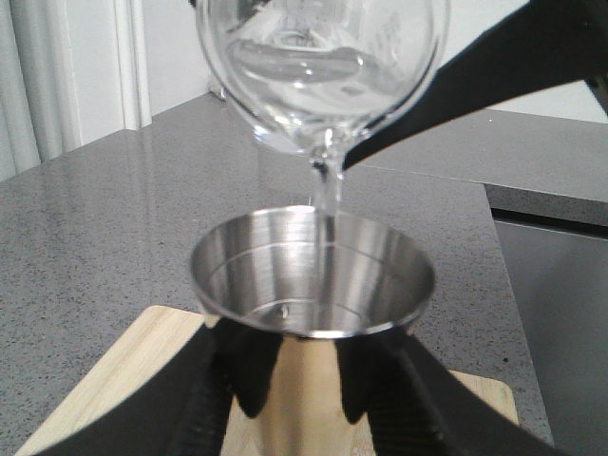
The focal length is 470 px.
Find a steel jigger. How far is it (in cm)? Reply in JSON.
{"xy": [302, 355], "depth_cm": 7.3}
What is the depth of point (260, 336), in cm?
7.3
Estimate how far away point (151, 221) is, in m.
0.539
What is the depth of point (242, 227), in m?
0.109
